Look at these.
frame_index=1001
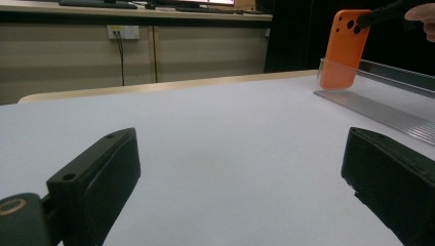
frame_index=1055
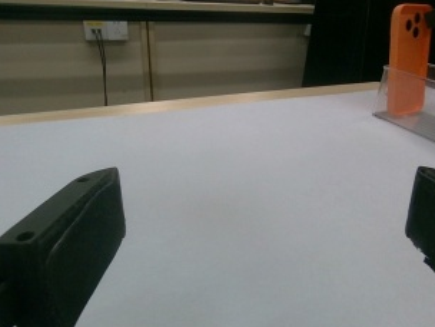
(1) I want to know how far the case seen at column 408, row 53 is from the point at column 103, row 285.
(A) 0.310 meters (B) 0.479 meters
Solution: B
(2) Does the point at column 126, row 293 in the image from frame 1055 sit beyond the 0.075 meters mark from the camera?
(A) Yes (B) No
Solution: A
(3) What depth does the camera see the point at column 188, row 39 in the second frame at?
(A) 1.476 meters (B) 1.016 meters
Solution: A
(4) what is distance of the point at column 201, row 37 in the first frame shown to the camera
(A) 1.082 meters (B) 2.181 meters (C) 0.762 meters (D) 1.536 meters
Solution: D
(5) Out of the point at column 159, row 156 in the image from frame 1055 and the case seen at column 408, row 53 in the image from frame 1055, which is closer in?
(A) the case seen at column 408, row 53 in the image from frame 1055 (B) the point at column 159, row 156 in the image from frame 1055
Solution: B
